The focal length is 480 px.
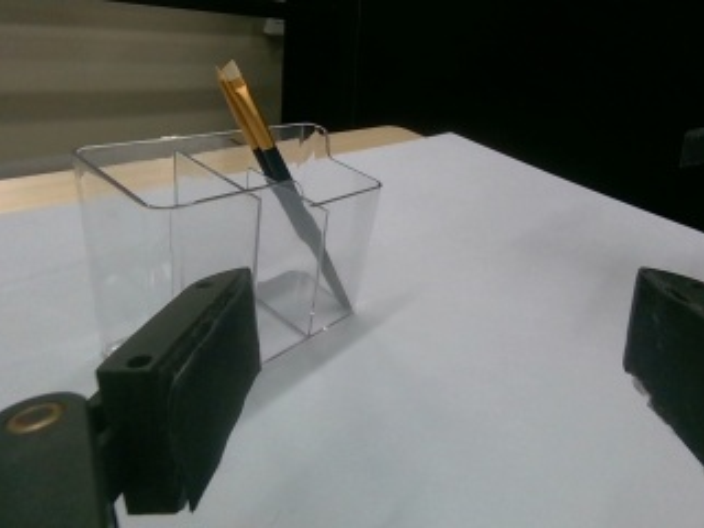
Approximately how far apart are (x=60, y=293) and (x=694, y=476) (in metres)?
0.34

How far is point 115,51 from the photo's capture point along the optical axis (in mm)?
1433

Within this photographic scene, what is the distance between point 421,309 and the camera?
31.1cm

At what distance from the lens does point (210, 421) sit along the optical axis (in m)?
0.07

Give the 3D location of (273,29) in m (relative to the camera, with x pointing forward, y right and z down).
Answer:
(1.803, -0.287, -0.874)

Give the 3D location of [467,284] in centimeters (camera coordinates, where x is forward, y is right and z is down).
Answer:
(34.7, 8.6, 1.5)

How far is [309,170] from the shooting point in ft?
0.93

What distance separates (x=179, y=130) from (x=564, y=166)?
1274 mm

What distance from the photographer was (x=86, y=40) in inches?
53.81

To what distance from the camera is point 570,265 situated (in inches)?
15.83

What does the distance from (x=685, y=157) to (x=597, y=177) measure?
37.84 inches

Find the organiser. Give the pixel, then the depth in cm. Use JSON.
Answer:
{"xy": [225, 236], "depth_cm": 18.6}

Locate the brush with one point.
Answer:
(278,174)

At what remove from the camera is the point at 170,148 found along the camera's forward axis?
0.22 metres

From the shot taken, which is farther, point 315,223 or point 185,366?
point 315,223

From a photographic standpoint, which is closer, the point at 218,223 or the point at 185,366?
the point at 185,366

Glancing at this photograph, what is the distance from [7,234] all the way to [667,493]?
1.297ft

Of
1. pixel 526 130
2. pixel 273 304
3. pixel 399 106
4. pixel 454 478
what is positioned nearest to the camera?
pixel 454 478

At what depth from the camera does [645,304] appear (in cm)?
7.9
